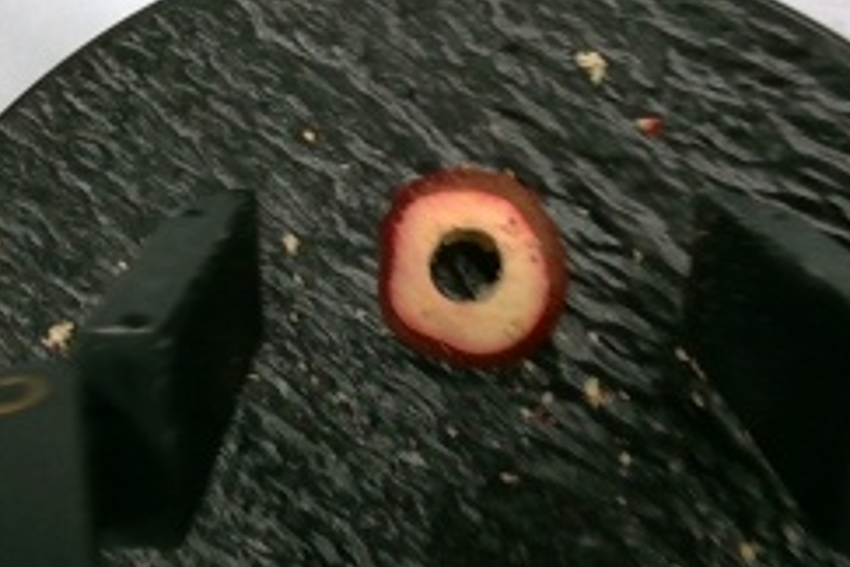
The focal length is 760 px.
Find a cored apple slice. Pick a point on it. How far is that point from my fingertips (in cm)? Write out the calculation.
Where the fingertips would meet: at (467, 225), depth ≈ 11.2 cm
Cored apple slice: at (473, 271), depth ≈ 11.4 cm
Forward = object depth - fingertip depth = 11.4 - 11.2 = 0.2 cm
Right of the fingertips ≈ 0.1 cm
Down from the fingertips ≈ 0.7 cm
Total distance = √(forward² + right² + down²) = √(0.2² + 0.1² + 0.7²) = 0.7 cm
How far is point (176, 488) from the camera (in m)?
0.067
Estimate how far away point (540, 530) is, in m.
0.121
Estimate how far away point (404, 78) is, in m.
0.135
